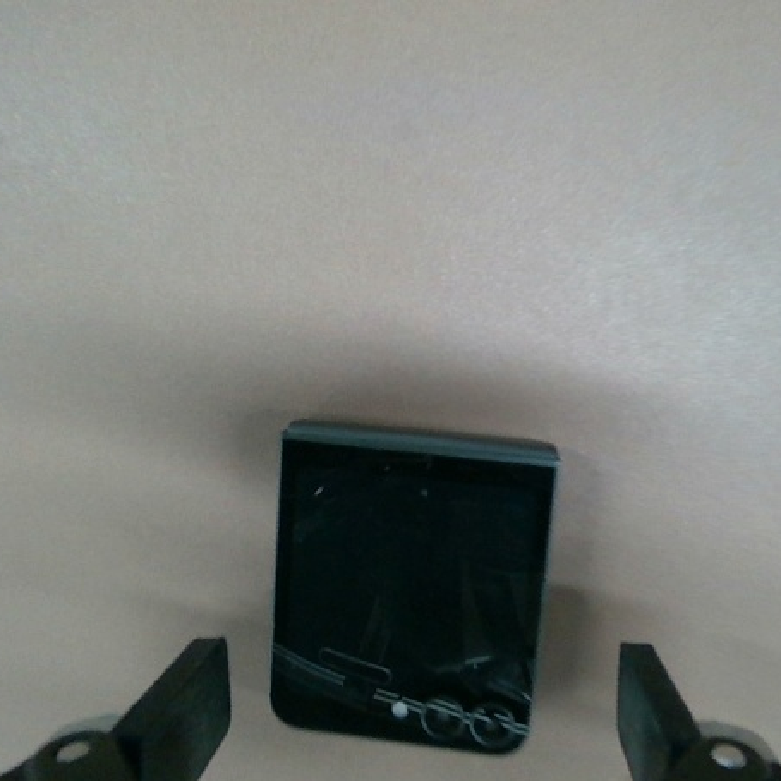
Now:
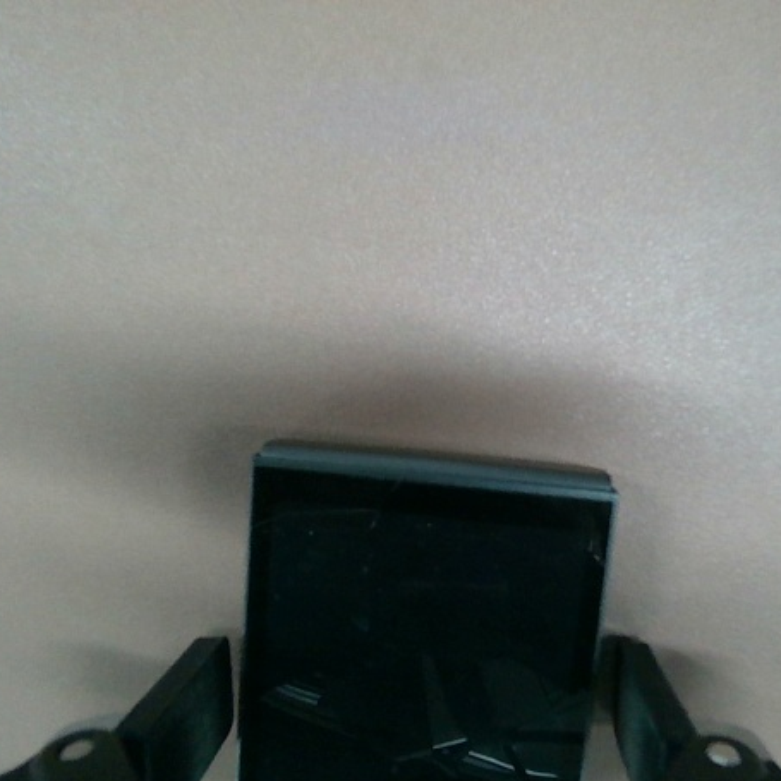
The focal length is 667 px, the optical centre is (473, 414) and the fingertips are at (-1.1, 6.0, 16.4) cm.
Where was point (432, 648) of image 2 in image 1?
[415, 581]
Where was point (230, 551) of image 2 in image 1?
[263, 509]
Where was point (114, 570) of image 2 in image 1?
[167, 525]
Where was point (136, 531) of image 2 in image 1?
[185, 493]
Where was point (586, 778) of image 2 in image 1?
[539, 690]
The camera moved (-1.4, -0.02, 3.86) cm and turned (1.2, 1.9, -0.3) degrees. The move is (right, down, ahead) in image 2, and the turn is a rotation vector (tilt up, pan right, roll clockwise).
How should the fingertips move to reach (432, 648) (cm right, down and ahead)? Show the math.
In image 1: (415, 581)
Lens distortion: small
Corrected for the turn = (415, 581) rotated by (-1.2, -1.9, 0.3) degrees = (391, 596)
Disparity in y = 596 - 648 = -52 px
Pixels from centre = 596 - 414 = 182 px
Depth = (focal length × move down - pixels from centre × move ahead) / disparity = (667 × (-0.02) - 182 × 3.86) / (-52) = (-13.34 - 702.52) / (-52) = -715.86 / (-52) = 13.8 cm
Right of the camera = (x - centre x) × depth / focal length = (432 - 473) × 13.8 / 667 = -0.8 cm
Down from the camera = (y - centre y) × depth / focal length = (648 - 414) × 13.8 / 667 = 4.8 cm
Offset = (right, down, depth) - fingertips = (-0.8, 4.8, 13.8) - (-1.1, 6.0, 16.4) = (0.3, -1.2, -2.6) cm
Between the fingers? maybe
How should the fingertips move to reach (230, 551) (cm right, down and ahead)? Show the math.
In image 1: (263, 509)
Lens distortion: small
Corrected for the turn = (263, 509) rotated by (-1.2, -1.9, 0.3) degrees = (237, 523)
Disparity in y = 523 - 551 = -28 px
Pixels from centre = 523 - 414 = 109 px
Depth = (focal length × move down - pixels from centre × move ahead) / disparity = (667 × (-0.02) - 109 × 3.86) / (-28) = (-13.34 - 420.74) / (-28) = -434.08 / (-28) = 15.5 cm
Right of the camera = (x - centre x) × depth / focal length = (230 - 473) × 15.5 / 667 = -5.6 cm
Down from the camera = (y - centre y) × depth / focal length = (551 - 414) × 15.5 / 667 = 3.2 cm
Offset = (right, down, depth) - fingertips = (-5.6, 3.2, 15.5) - (-1.1, 6.0, 16.4) = (-4.5, -2.8, -0.9) cm
Between the fingers? no
